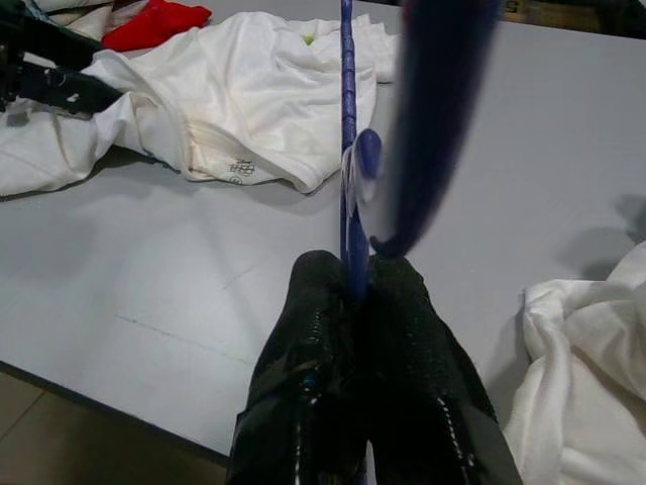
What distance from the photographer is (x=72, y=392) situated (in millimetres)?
200

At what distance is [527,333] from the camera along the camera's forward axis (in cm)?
22.0

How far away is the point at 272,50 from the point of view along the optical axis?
15.62 inches

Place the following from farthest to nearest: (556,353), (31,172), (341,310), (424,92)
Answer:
(31,172), (556,353), (341,310), (424,92)

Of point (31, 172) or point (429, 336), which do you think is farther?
point (31, 172)

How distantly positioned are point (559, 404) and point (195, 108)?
31.6cm

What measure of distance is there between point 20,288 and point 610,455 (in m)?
0.310

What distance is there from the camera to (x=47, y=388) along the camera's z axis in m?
0.212

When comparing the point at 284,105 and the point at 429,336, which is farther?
the point at 284,105

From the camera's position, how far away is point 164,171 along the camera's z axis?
0.321m

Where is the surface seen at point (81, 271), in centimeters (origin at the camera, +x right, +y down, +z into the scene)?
(-14.7, 2.0, 24.9)

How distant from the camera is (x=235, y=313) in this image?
0.756 ft

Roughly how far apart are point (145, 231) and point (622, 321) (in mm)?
273

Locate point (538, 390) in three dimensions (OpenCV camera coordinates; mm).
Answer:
(102, 70, 186)

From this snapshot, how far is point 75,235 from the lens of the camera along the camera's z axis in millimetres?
269

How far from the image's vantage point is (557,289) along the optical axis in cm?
23.8

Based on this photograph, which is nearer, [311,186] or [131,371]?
[131,371]

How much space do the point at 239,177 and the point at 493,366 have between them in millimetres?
213

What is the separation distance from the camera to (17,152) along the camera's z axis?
11.13 inches

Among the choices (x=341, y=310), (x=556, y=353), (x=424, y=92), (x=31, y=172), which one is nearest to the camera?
(x=424, y=92)

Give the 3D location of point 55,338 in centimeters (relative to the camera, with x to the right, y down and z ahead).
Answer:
(-14.2, 5.4, 21.7)

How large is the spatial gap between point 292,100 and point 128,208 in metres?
0.156

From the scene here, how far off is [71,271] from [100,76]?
14.3cm
